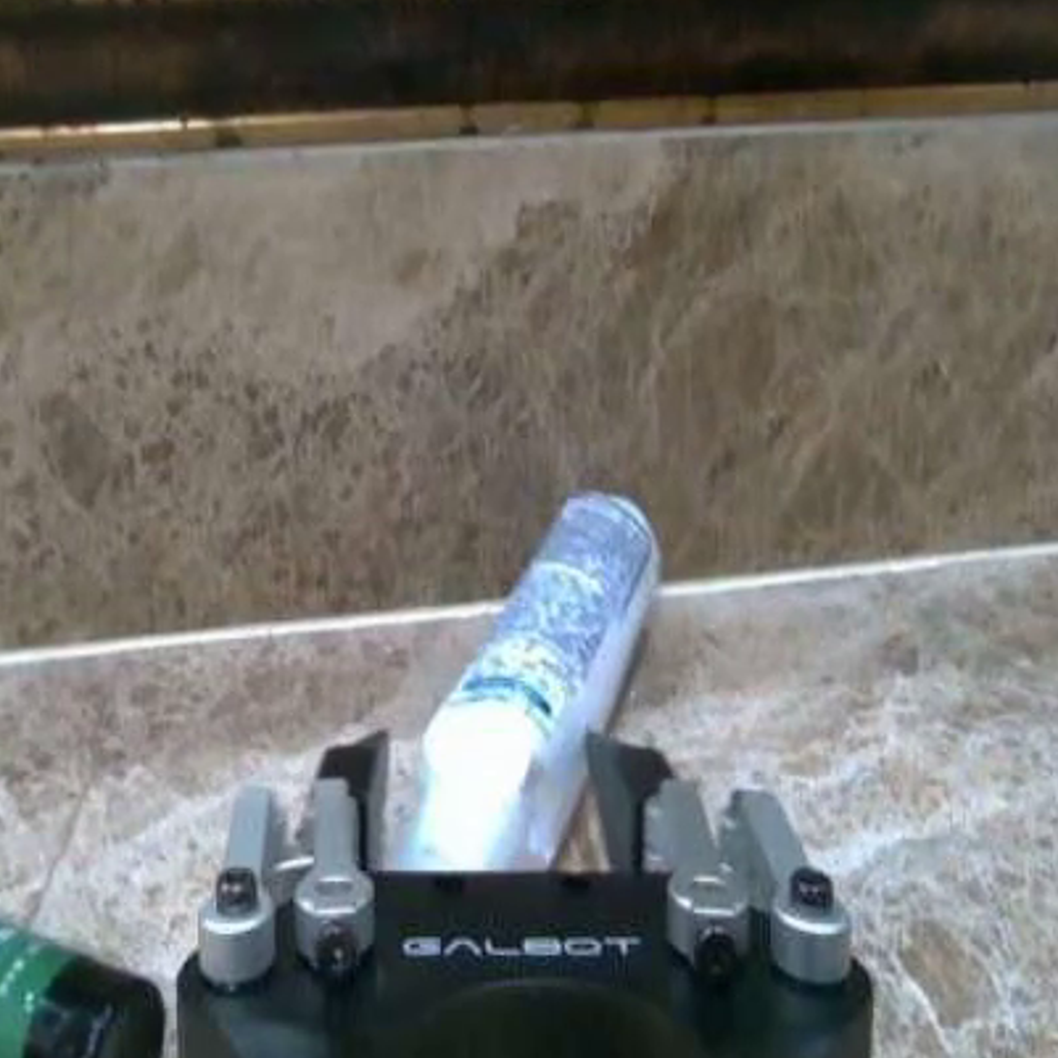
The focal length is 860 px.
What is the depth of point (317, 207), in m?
0.258
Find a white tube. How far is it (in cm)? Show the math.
Pixel: (526, 668)
Endpoints: (470, 665), (610, 720)
Span in the image = √((610 - 470)² + (720 - 665)²) = 150 px
Real span ≈ 4.2 cm
Depth = focal length · real span / span in the image = 860 · 4.2 / 150 = 24.1 cm
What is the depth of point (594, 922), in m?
0.127
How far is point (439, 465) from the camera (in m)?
0.285
